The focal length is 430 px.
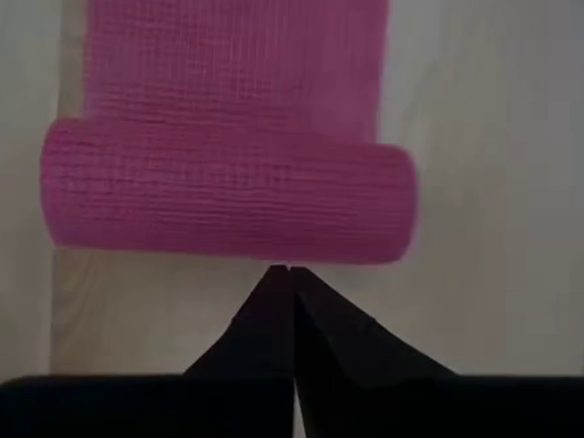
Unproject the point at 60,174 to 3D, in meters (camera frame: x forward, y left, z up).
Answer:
(0.108, 0.061, 0.012)

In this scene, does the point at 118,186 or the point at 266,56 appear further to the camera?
the point at 266,56

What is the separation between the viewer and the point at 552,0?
0.530 feet

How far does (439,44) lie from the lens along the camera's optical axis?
0.156 meters

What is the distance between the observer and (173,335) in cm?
15.0

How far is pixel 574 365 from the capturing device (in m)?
0.179

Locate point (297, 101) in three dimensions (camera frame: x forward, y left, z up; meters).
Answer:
(0.146, -0.002, 0.040)

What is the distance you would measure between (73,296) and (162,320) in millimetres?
32

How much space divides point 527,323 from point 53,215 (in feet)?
0.565

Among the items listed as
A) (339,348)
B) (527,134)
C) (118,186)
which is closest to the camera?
(339,348)

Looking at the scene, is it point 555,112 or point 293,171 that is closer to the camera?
point 293,171

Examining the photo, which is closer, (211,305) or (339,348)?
(339,348)

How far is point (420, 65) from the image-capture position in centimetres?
15.6

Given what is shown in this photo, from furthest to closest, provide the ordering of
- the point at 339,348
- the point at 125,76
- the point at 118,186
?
the point at 125,76, the point at 118,186, the point at 339,348

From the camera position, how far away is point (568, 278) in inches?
6.87

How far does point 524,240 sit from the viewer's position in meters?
0.170

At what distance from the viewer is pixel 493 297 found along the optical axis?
6.69 inches

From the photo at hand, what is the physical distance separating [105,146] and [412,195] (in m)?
0.090

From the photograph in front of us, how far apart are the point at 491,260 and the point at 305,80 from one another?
3.81 inches

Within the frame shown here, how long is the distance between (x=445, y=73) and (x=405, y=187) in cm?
5.4

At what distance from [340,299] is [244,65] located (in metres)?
0.089

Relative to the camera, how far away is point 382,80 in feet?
0.504

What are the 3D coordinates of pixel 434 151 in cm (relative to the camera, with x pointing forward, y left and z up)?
(16.0, -5.1, 2.4)
